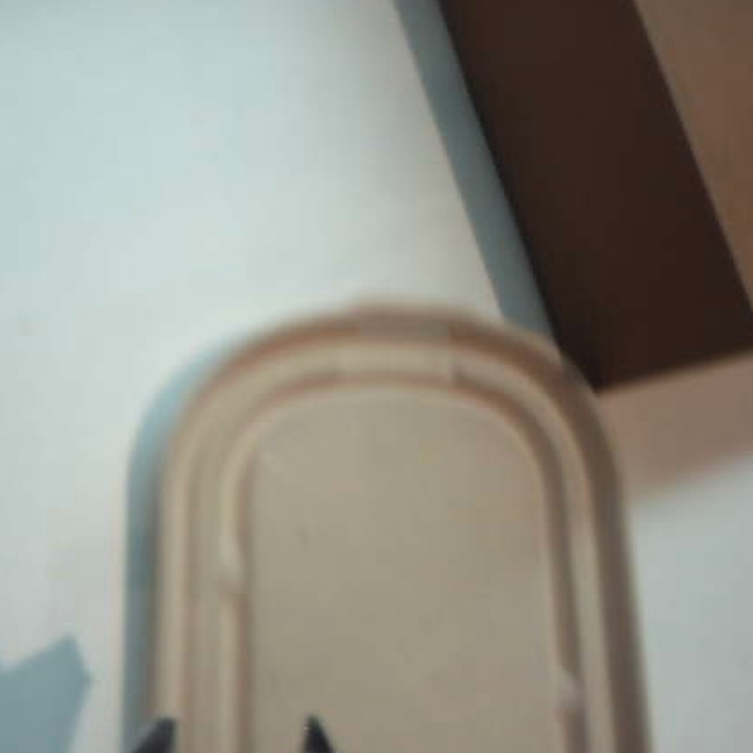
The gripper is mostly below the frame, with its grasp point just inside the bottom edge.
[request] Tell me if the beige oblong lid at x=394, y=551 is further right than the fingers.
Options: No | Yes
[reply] Yes
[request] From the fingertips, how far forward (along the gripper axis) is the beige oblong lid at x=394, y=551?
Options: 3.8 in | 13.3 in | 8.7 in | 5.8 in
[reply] 3.8 in
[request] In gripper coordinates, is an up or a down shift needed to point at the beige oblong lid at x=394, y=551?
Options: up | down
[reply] down
